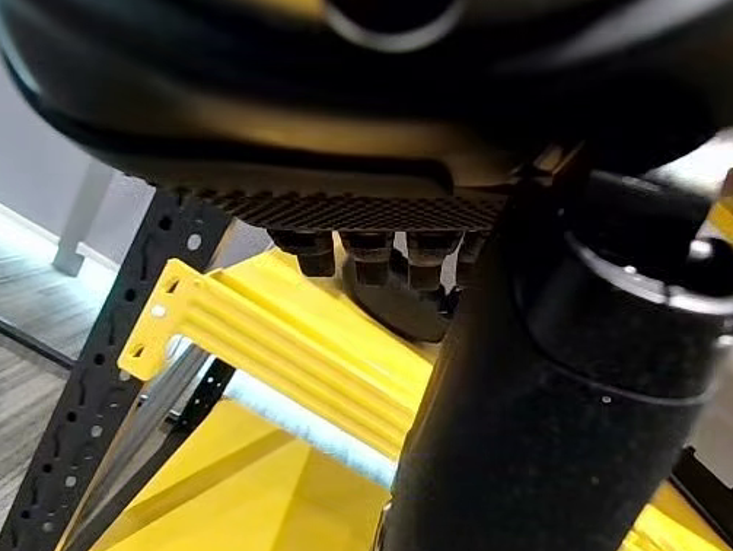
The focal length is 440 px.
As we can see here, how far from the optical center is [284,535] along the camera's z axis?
61.0 cm

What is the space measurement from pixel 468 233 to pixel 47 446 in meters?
0.43

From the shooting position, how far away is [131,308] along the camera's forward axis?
13.61 inches

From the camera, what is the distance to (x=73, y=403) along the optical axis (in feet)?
1.22

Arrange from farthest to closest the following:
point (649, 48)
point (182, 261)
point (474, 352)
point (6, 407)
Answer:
point (6, 407), point (182, 261), point (474, 352), point (649, 48)

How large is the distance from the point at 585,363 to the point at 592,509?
25mm

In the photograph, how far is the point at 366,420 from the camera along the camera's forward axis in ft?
1.07

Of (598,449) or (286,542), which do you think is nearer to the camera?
(598,449)

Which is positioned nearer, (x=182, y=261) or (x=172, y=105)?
(x=172, y=105)

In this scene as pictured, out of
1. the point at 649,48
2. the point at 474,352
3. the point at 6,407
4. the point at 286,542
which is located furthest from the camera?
the point at 6,407

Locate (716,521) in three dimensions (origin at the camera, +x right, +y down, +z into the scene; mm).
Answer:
(415, 292, 468)

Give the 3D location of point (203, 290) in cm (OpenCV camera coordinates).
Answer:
(-11.6, 1.3, 32.9)

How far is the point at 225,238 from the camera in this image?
13.13 inches

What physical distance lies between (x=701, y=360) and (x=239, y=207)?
0.08 m

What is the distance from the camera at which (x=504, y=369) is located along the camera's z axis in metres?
0.06

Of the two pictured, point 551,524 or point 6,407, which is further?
point 6,407

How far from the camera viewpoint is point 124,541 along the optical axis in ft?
1.67

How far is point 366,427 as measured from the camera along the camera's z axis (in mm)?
328

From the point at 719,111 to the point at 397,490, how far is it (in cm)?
8.3

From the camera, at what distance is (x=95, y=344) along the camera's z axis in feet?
1.18

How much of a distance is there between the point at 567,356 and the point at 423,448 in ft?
0.11

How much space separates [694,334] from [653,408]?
0.01 m

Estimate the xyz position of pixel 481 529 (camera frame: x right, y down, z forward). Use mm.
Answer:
(19, 43, 70)
